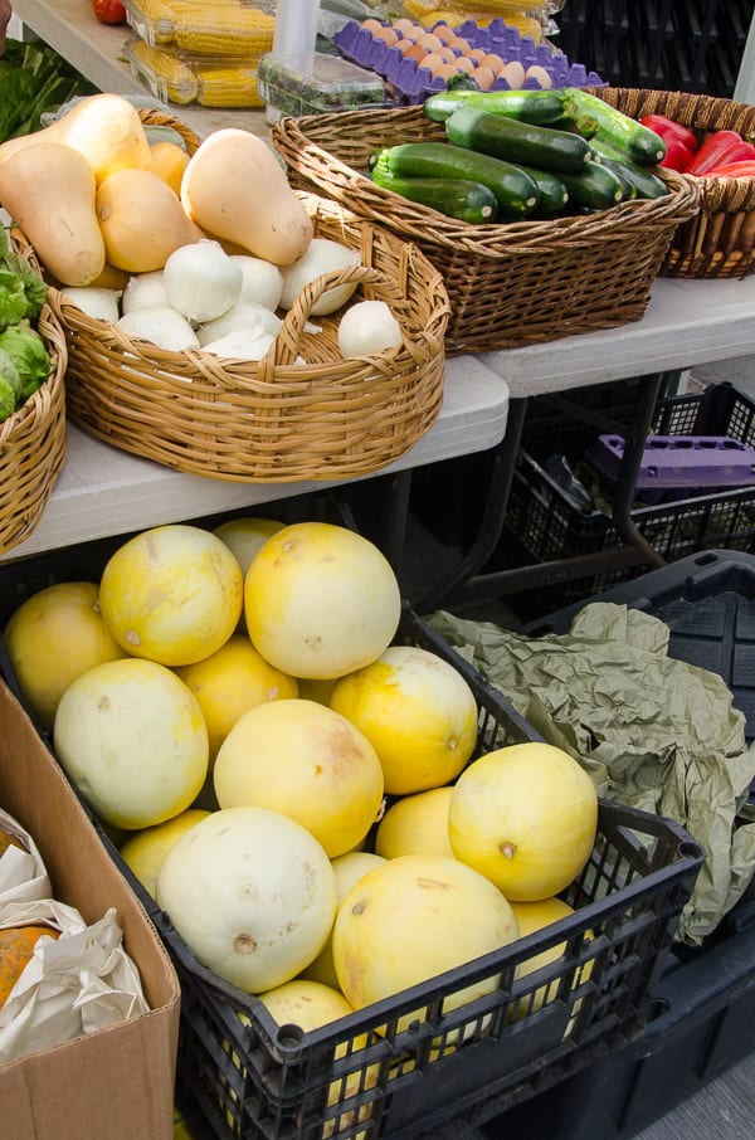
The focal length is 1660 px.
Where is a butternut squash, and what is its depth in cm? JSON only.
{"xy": [246, 196], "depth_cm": 169.5}
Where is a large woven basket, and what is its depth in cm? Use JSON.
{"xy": [493, 258], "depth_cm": 173.8}
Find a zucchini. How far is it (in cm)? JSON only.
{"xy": [461, 167], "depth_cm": 189.2}
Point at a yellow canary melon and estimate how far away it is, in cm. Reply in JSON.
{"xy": [249, 895], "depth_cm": 137.6}
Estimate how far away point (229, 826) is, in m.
1.412
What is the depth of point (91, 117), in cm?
170.4
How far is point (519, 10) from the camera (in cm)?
271.9
